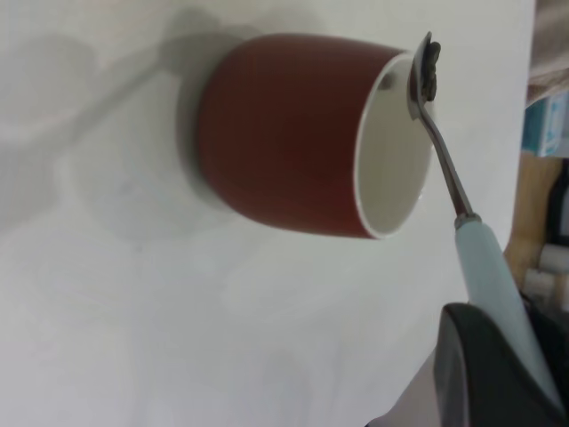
Looking at this photo, what's the depth of the point at (x=154, y=248) in inches? Answer: Depth: 10.1in.
Please tell me the depth of the point at (x=370, y=77) as seen from the camera. Answer in inches. Answer: About 8.4in from the camera.
How far apart, point to point, are the point at (x=370, y=77) and the point at (x=49, y=76) in inches? Answer: That's roughly 4.7in.
distance camera the point at (x=326, y=80)
Answer in inches. Answer: Estimated at 8.6in.
depth of the point at (x=277, y=76)
Answer in inches. Answer: Maybe 9.0in.
How far away from the viewer does the point at (x=315, y=407) sit in inches? Answer: Approximately 16.8in.
